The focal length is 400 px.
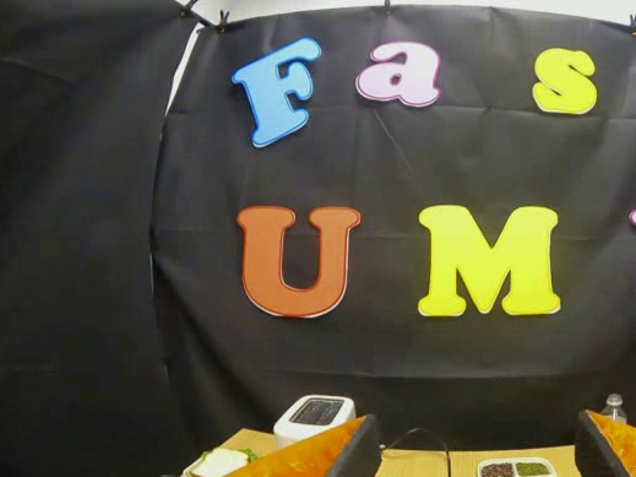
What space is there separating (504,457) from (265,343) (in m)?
0.613

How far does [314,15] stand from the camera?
109.8 centimetres

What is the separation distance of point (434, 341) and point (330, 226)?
387 mm

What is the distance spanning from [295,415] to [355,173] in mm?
628

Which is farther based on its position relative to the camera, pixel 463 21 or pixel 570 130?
pixel 463 21

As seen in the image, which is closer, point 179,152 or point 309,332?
point 309,332

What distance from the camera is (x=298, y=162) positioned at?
100.3 centimetres

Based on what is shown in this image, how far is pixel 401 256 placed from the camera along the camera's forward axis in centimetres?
88.2

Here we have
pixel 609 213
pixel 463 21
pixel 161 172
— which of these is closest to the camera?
pixel 609 213

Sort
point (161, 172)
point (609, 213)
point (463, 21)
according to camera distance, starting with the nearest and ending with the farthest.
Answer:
point (609, 213)
point (463, 21)
point (161, 172)

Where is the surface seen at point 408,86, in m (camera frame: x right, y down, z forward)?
(0.207, -0.457, 0.953)

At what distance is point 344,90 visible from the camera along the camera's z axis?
1.008 metres

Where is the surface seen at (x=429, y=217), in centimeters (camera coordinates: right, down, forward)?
(25.8, -5.6, 88.5)

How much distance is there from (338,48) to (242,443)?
1176 millimetres

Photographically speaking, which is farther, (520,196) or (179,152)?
(179,152)

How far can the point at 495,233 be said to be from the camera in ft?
2.743

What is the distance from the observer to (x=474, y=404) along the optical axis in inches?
30.21

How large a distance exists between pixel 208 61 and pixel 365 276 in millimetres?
959

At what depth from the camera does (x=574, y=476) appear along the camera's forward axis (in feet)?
1.586

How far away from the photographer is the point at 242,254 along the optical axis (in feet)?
3.246

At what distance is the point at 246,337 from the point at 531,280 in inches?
27.78

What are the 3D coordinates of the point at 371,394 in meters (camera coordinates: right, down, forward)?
(0.099, 0.403, 0.840)

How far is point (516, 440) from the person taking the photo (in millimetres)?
721
